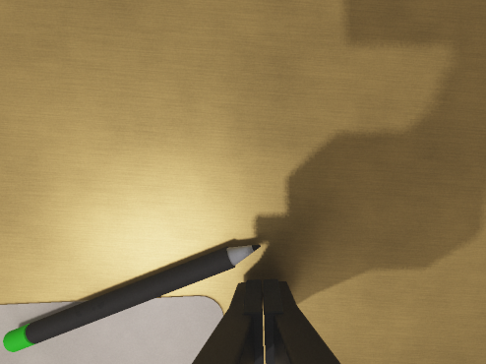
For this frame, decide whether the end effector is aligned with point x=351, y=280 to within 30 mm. nope
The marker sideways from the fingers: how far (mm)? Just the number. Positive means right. -66
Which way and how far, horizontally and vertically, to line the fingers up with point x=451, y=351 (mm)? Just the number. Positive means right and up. [105, -35]
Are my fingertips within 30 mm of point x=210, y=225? nope
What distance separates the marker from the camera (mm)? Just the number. 146
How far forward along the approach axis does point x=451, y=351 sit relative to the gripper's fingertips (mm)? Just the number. 6
